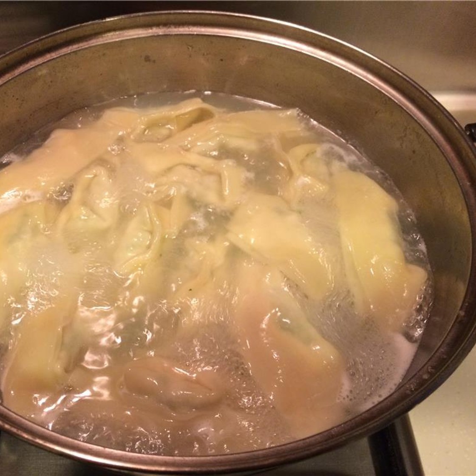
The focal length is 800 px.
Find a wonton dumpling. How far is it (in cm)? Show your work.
Pixel: (287, 354)
Edge pixels: (242, 265), (326, 428)
Size in the image = sqrt((326 - 242)^2 + (428 - 265)^2) = 183 px
True size ≈ 7.5 cm
Depth = focal length * true size / size in the image = 800 * 7.5 / 183 = 32.8 cm
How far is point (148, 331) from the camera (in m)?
0.34
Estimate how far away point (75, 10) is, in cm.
38.8
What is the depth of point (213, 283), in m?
0.34
